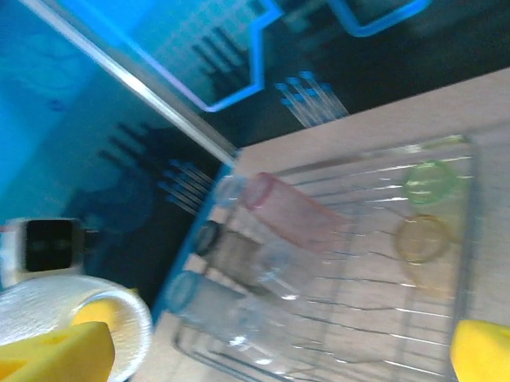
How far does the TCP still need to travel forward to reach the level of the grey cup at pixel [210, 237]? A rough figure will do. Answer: 14 inches.
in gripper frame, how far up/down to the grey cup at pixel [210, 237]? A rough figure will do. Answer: Down: 7 inches.
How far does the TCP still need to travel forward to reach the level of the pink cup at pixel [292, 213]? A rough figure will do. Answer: 14 inches.
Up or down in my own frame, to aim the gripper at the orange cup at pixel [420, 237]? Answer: Down.
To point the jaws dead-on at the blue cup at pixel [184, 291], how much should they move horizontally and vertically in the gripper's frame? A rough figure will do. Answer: Left: 5 inches, down: 9 inches.
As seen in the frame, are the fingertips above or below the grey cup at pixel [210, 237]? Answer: Below.
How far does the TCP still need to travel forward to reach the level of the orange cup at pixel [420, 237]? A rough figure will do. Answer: 9 inches.
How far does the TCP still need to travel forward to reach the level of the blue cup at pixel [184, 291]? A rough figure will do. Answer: 12 inches.
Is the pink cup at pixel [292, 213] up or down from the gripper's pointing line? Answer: Down.
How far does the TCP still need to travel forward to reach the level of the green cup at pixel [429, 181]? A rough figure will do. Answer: 11 inches.
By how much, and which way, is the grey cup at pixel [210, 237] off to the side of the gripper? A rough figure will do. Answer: Left: 4 inches.
